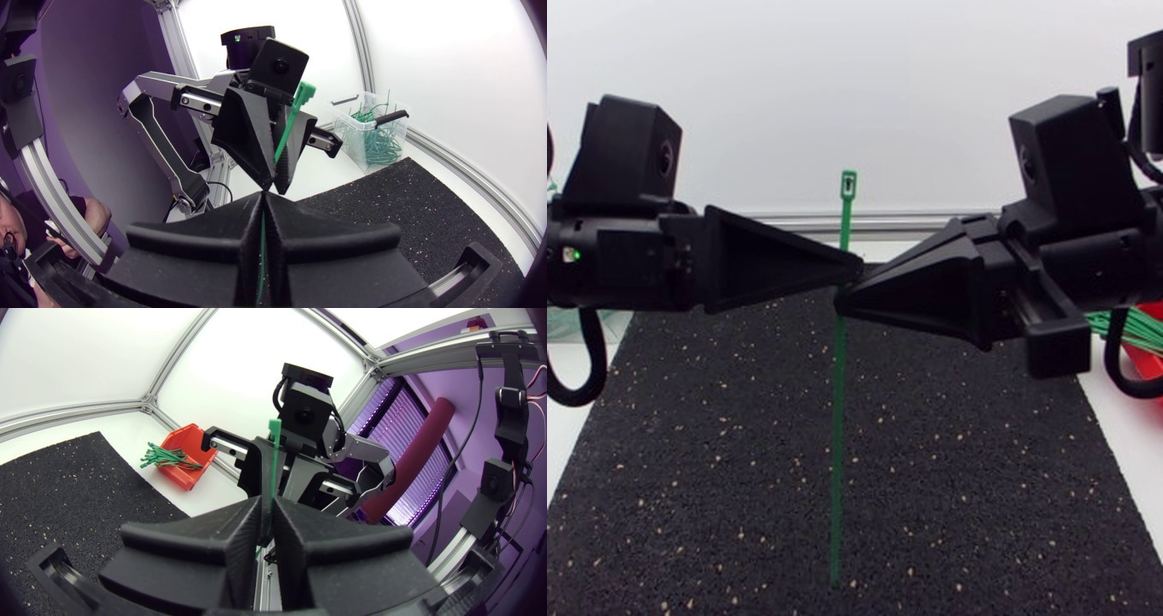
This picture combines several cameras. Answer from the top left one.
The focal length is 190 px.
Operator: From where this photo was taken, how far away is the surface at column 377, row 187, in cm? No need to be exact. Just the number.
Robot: 44
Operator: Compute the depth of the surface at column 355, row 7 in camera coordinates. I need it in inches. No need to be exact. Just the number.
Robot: 24
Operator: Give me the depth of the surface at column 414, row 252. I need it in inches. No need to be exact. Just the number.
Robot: 9
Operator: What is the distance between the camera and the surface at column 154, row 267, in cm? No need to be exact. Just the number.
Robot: 3
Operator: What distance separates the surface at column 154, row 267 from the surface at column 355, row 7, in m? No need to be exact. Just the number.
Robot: 0.93
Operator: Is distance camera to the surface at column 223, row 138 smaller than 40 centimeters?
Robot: yes
